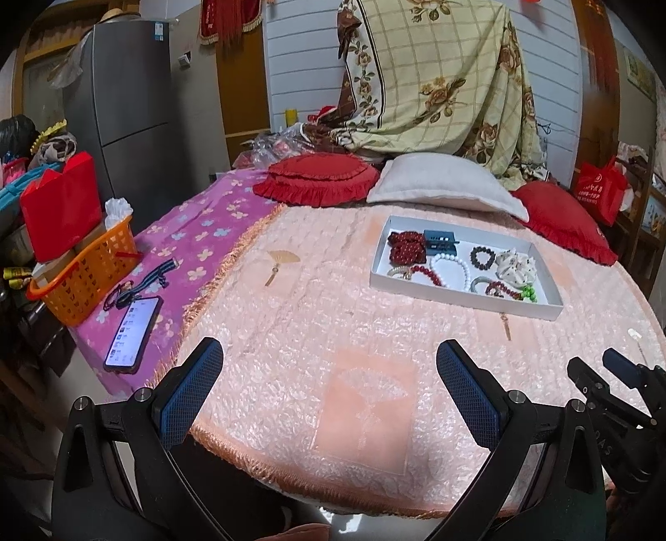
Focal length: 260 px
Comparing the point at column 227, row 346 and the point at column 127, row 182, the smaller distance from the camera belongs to the point at column 227, row 346.
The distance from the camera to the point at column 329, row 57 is 97 centimeters.
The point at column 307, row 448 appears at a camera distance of 21 centimeters.
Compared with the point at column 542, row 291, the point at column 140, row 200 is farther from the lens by 68 centimeters.
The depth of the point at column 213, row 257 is 49 centimeters.
